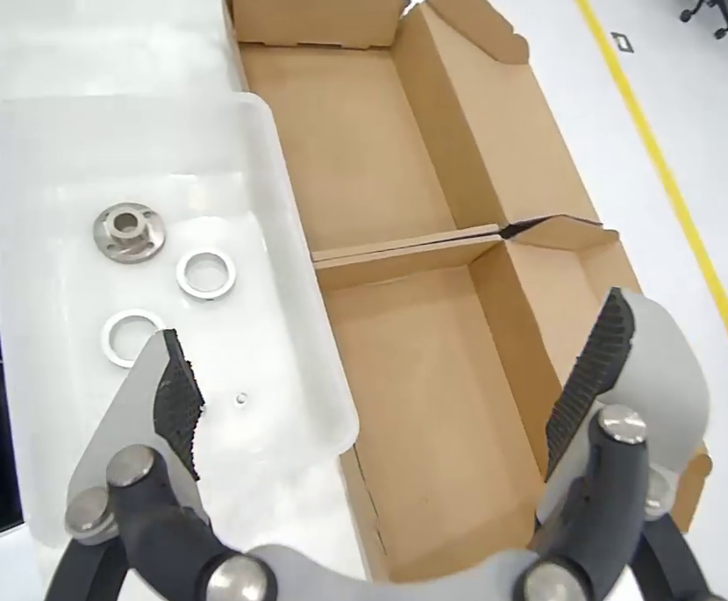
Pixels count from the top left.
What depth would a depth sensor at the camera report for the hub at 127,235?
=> Estimated at 37.3 cm.
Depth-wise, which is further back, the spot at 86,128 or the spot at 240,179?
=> The spot at 240,179 is further away.
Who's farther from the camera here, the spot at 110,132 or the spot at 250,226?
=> That's the spot at 250,226.
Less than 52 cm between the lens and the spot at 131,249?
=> Yes.
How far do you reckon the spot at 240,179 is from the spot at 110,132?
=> Looks like 11.5 cm.
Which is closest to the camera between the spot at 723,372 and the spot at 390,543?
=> The spot at 390,543, it seems.
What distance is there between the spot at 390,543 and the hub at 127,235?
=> It's about 35.2 cm.
